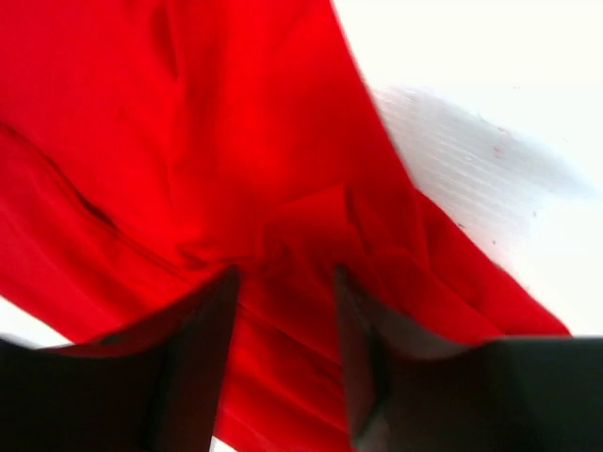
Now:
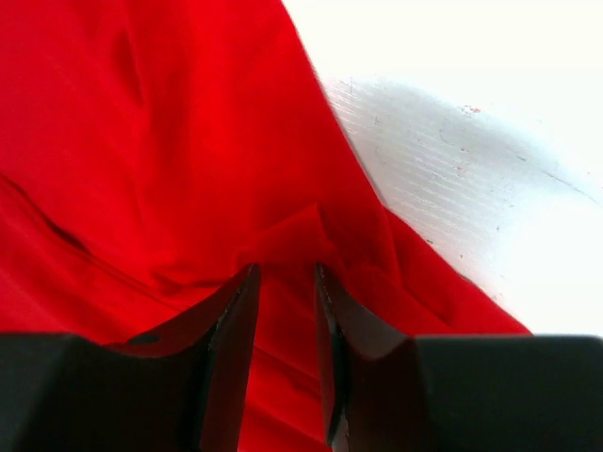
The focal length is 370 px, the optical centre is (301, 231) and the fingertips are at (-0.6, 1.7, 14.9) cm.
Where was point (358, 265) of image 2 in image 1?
[386, 246]
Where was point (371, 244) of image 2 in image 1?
[400, 225]
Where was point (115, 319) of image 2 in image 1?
[139, 295]
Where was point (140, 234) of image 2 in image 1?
[168, 210]
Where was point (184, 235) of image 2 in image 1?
[211, 212]
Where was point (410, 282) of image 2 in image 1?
[438, 266]
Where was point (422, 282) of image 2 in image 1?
[452, 267]
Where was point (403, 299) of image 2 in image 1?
[432, 284]
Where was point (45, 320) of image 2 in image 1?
[73, 293]
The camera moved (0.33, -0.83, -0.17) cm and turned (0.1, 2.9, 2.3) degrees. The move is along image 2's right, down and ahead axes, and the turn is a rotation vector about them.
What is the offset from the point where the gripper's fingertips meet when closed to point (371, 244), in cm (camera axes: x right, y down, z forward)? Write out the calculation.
In image 1: (400, 225)
Lens distortion: small
Corrected for the turn = (400, 225) rotated by (-0.1, -2.9, -2.3) degrees = (380, 222)
Parallax in y = 222 - 244 = -22 px
Pixels from centre = 222 - 231 = -9 px
Depth = (focal length · move down - pixels from centre · move ahead) / parallax = (370 · (-0.83) - (-9) · (-0.17)) / (-22) = (-307.1 - 1.53) / (-22) = -308.63 / (-22) = 14.0 cm
Right of the camera = (x - centre x) · depth / focal length = (371 - 301) · 14.0 / 370 = 2.6 cm
Down from the camera = (y - centre y) · depth / focal length = (244 - 231) · 14.0 / 370 = 0.5 cm
From the fingertips = (right, down, depth) - fingertips = (2.6, 0.5, 14.0) - (-0.6, 1.7, 14.9) = (3.2, -1.2, -0.9) cm
Between the fingers? maybe
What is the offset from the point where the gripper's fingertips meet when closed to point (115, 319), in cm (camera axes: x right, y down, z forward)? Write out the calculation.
In image 1: (139, 295)
Lens distortion: small
Corrected for the turn = (139, 295) rotated by (-0.1, -2.9, -2.3) degrees = (119, 304)
Parallax in y = 304 - 319 = -15 px
Pixels from centre = 304 - 231 = 73 px
Depth = (focal length · move down - pixels from centre · move ahead) / parallax = (370 · (-0.83) - 73 · (-0.17)) / (-15) = (-307.1 - (-12.41)) / (-15) = -294.69 / (-15) = 19.6 cm
Right of the camera = (x - centre x) · depth / focal length = (115 - 301) · 19.6 / 370 = -9.9 cm
Down from the camera = (y - centre y) · depth / focal length = (319 - 231) · 19.6 / 370 = 4.7 cm
From the fingertips = (right, down, depth) - fingertips = (-9.9, 4.7, 19.6) - (-0.6, 1.7, 14.9) = (-9.3, 3.0, 4.7) cm
Between the fingers? no
